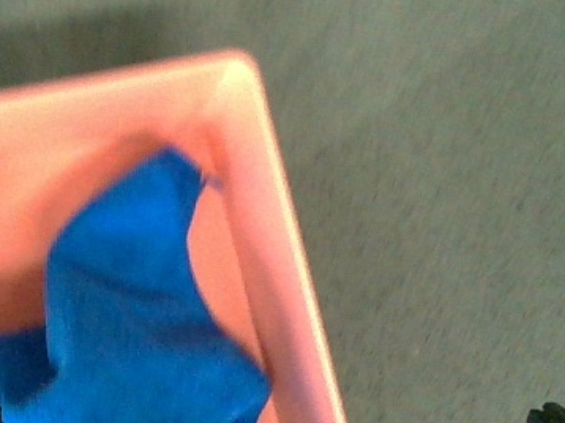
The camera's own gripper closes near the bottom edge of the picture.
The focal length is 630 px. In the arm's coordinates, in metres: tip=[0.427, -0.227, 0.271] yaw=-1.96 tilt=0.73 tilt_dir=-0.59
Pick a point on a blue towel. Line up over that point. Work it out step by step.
Blue towel: at (122, 415)
Going straight down, the gripper lands at: (140, 405)
Offset right in the image ≈ -0.009 m
Offset up in the image ≈ -0.005 m
Image right, in the arm's axes = (cos(yaw), sin(yaw)) = (cos(-1.96), sin(-1.96)) = (-0.379, -0.925)
Image up, in the arm's axes = (-sin(yaw), cos(yaw)) = (0.925, -0.379)
Move = offset right × image right + offset up × image up = -0.009 × (-0.379, -0.925) + (-0.005) × (0.925, -0.379) = (-0.001, 0.010) m
Goal = tip + move = (0.427, -0.227) + (-0.001, 0.010) = (0.426, -0.217) m
Length of the move = √((-0.001)² + 0.010²) = 0.010 m
Already lined up (within 0.02 m)? 0.010 < 0.02, so yes
